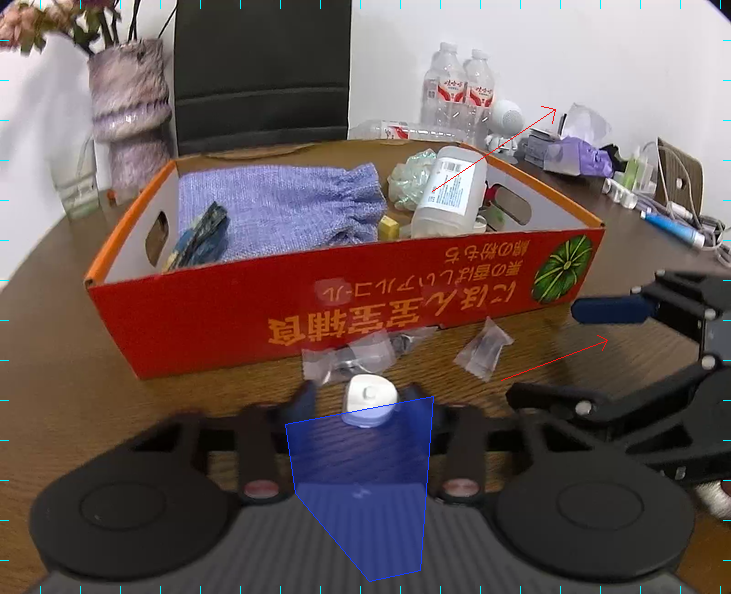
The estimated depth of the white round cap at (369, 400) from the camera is 16.3 centimetres.
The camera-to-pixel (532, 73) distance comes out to 56.4 centimetres.
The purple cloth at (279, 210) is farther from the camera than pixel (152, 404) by 6.1 centimetres.
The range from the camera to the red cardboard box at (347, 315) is 18.2 centimetres.
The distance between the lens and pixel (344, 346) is 19.5 centimetres.
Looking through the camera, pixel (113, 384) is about 16.7 centimetres away.
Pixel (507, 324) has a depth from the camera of 22.4 centimetres.
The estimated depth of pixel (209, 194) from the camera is 21.2 centimetres.
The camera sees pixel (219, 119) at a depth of 40.5 centimetres.
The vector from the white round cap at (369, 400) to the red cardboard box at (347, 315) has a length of 4.7 centimetres.
